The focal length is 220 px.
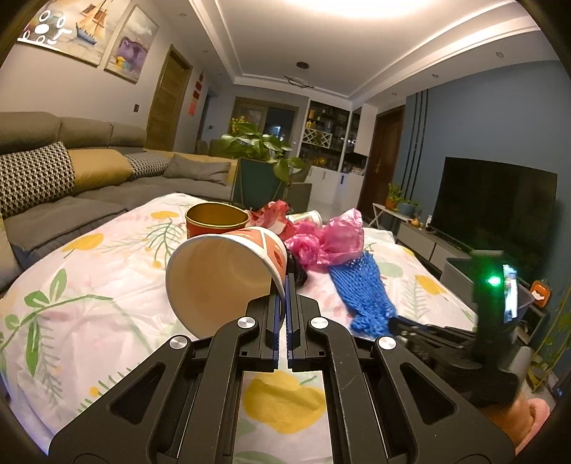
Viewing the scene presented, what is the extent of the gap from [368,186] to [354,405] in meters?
4.59

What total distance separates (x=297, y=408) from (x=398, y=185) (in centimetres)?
337.6

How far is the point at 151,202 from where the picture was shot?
0.46m

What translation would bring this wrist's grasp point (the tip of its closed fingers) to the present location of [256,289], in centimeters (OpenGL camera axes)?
(-2.0, -0.9, -2.6)

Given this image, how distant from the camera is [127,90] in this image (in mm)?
1472

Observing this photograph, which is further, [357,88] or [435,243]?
[357,88]

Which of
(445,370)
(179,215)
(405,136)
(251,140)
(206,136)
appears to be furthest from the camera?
(206,136)

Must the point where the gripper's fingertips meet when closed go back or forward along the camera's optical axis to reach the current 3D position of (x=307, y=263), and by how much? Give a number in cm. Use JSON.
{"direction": "forward", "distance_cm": 16.7}

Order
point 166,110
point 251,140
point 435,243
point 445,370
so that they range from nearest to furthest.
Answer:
point 445,370
point 251,140
point 435,243
point 166,110

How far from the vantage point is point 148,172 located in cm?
166.2

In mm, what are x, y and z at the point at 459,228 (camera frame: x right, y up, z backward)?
(1714, 11, -1611)

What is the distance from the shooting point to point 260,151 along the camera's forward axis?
602mm

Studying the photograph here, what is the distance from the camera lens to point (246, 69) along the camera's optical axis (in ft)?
11.87

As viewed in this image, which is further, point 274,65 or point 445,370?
point 274,65

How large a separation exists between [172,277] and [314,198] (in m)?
5.03

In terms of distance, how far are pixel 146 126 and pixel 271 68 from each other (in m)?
2.78

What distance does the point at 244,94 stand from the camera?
431.3cm

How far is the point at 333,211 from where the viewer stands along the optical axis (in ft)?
13.62

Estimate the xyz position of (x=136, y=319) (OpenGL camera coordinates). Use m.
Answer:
(-0.137, -0.083, -0.156)

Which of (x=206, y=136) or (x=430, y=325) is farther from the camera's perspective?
(x=206, y=136)

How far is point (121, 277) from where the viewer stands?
195 millimetres

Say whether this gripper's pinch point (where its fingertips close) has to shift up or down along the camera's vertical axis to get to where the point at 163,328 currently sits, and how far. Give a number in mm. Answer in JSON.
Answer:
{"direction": "down", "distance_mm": 55}

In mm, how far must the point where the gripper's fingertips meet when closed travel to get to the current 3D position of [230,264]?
46

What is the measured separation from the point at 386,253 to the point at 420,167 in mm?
2838

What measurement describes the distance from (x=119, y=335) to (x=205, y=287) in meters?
0.10

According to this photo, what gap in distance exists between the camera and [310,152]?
15.810 feet

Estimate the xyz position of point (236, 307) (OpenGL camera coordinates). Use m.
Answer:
(-0.034, -0.055, -0.144)
